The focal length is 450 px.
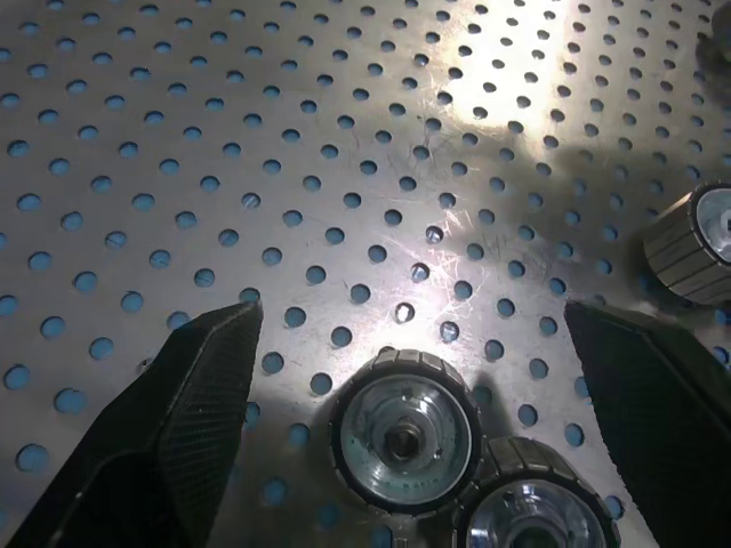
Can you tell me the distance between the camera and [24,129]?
0.482 ft

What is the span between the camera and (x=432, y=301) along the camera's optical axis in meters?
0.145

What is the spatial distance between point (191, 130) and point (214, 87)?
21mm

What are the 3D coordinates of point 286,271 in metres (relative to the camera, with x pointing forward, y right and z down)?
(0.140, -0.025, -0.001)

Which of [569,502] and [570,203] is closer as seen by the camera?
[569,502]

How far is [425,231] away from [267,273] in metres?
0.055

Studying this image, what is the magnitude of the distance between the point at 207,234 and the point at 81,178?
46 mm

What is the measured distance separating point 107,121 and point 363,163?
90 millimetres

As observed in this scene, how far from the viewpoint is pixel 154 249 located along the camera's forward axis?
0.136 m

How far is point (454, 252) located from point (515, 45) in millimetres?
112

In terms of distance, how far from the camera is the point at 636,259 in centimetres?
16.5

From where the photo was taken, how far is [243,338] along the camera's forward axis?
9.2cm

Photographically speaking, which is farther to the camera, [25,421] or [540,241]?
[540,241]

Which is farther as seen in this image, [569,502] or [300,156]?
[300,156]

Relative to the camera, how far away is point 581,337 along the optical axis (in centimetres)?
9.4

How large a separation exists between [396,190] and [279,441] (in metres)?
0.091

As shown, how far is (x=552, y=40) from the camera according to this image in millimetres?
205

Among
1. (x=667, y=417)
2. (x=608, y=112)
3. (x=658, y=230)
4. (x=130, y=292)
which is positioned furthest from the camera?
(x=608, y=112)

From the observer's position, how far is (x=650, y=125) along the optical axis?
0.641ft

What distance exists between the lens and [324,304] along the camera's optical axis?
13.8 centimetres

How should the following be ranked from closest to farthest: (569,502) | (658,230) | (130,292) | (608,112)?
(569,502), (130,292), (658,230), (608,112)

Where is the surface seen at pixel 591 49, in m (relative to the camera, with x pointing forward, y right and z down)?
(0.206, 0.103, -0.105)

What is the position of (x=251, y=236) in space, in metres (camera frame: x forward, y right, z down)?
(0.142, -0.037, -0.012)
